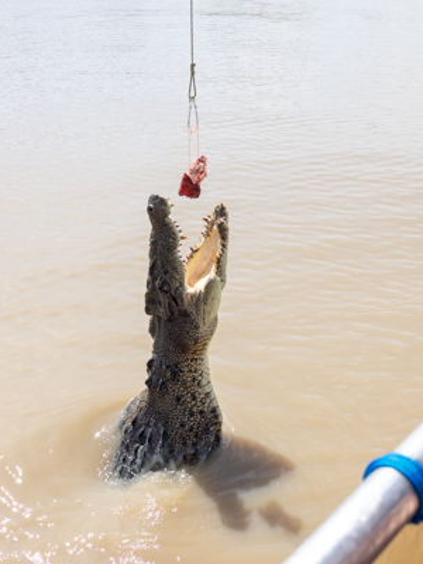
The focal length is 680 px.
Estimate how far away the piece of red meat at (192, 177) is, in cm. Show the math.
Edge pixels: (202, 155), (187, 197)
Actual span ≈ 27.6 cm
Apparent span = √((202 − 187)² + (197 − 155)²) = 45 px
Distance = focal length × actual span / apparent span = 680 × 27.6 / 45 = 417.1 cm
